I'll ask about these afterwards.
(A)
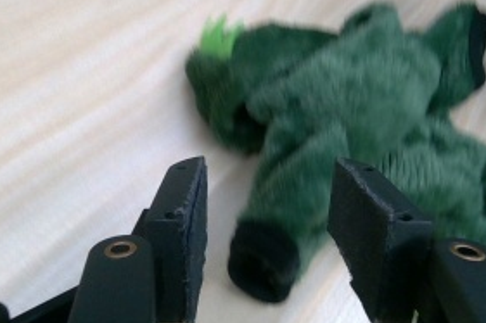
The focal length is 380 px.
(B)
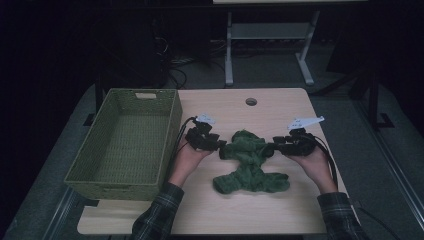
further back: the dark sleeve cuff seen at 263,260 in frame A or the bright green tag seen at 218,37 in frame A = bright green tag
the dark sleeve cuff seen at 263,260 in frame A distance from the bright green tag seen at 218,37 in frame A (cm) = 14.7
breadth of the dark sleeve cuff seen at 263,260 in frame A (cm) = 2.6
